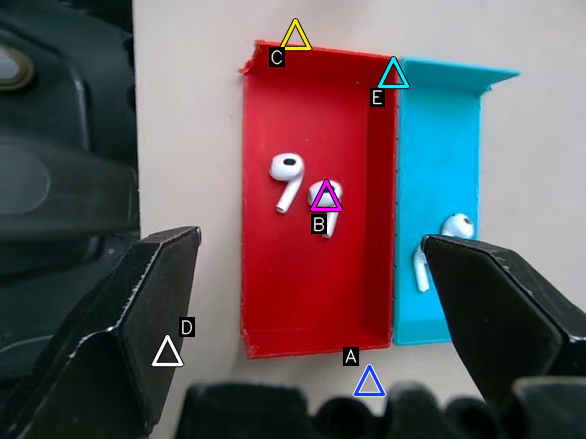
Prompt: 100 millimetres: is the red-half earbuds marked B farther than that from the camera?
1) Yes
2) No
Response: 1

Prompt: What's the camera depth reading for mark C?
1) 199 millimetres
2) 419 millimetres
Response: 1

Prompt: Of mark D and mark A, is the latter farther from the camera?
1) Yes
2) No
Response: 1

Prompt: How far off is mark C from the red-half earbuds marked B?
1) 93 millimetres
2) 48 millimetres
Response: 1

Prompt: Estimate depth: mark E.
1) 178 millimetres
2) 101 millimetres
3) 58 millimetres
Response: 1

